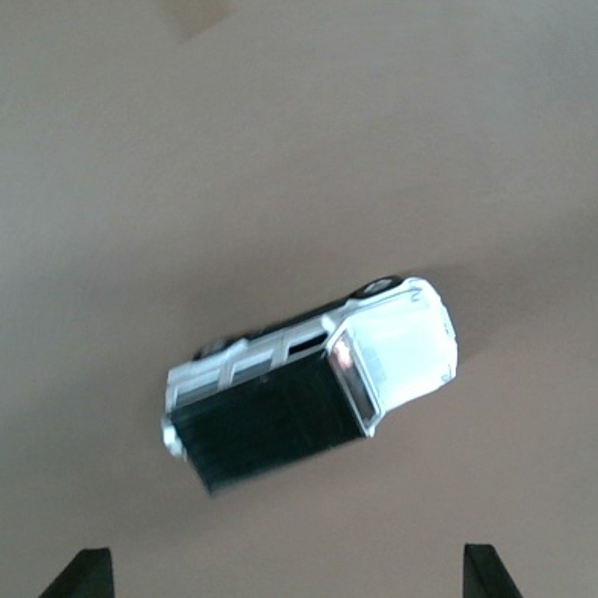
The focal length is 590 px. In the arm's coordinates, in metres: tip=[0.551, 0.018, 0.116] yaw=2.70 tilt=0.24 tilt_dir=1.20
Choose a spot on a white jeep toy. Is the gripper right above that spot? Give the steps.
White jeep toy: at (311, 383)
Where the gripper would land: (299, 421)
Offset right in the image ≈ 0.005 m
Offset up in the image ≈ 0.017 m
Image right, in the arm's axes = (cos(yaw), sin(yaw)) = (cos(2.70), sin(2.70)) = (-0.904, 0.427)
Image up, in the arm's axes = (-sin(yaw), cos(yaw)) = (-0.427, -0.904)
Move = offset right × image right + offset up × image up = 0.005 × (-0.904, 0.427) + 0.017 × (-0.427, -0.904) = (-0.012, -0.013) m
Goal = tip + move = (0.551, 0.018) + (-0.012, -0.013) = (0.539, 0.005) m
Distance to move = √((-0.012)² + (-0.013)²) = 0.018 m
Lined up (within 0.02 m)? 0.018 < 0.02, so yes
